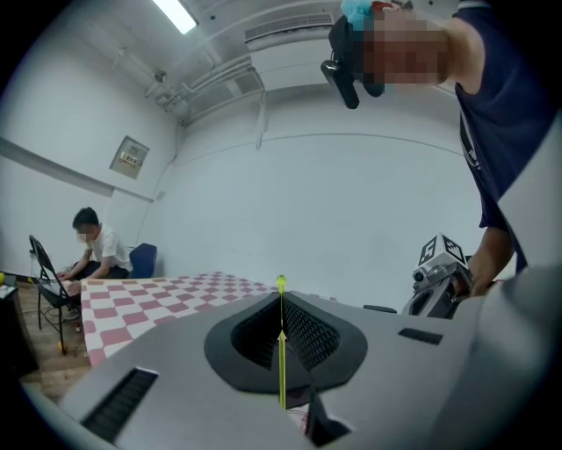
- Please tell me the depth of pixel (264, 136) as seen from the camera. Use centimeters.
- approx. 128.3cm
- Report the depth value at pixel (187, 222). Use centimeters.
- approx. 139.2cm
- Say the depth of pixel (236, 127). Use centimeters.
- approx. 146.6cm
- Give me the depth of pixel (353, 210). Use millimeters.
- approx. 905mm
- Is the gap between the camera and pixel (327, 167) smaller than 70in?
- yes
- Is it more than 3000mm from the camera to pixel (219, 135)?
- no
